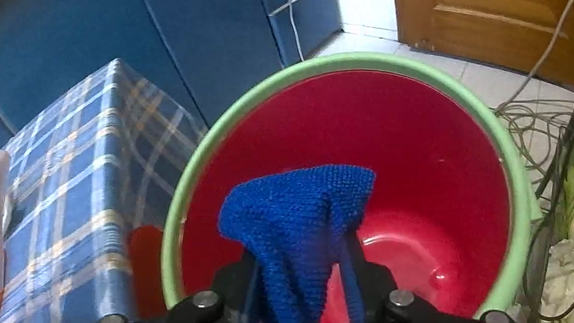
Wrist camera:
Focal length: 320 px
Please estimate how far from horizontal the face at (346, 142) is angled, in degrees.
Roughly 88°
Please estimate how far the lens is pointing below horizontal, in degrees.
Roughly 45°
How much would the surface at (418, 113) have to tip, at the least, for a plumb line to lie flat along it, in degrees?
Roughly 2°
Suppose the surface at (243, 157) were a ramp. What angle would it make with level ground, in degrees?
Roughly 81°
